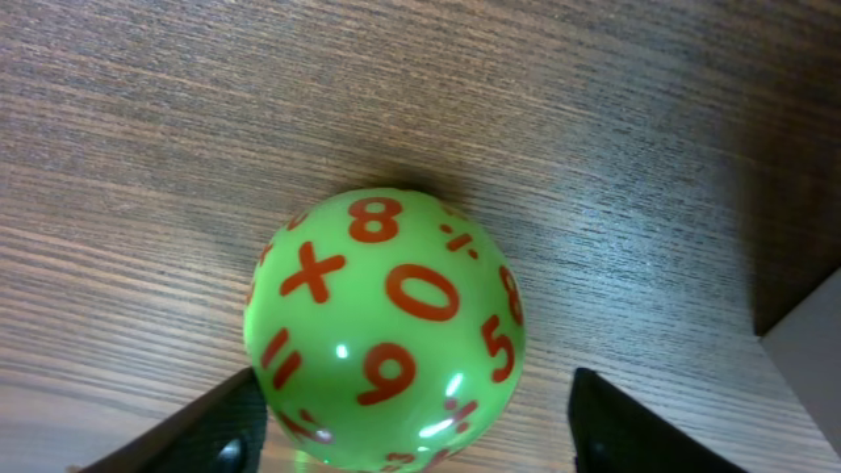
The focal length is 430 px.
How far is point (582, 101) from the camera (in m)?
0.098
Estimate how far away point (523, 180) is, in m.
0.112
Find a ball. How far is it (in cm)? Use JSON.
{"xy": [384, 330], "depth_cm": 7.8}
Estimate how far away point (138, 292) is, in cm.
14.7
